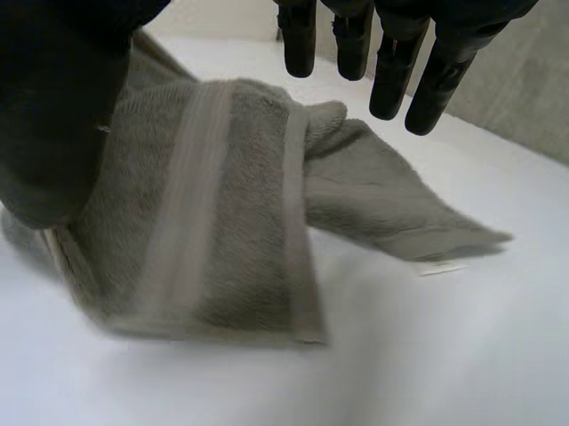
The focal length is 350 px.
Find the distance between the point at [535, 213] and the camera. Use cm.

40.2cm

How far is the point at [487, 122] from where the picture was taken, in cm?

61.2cm

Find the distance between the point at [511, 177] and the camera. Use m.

0.475m

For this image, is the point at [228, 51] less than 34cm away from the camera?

no

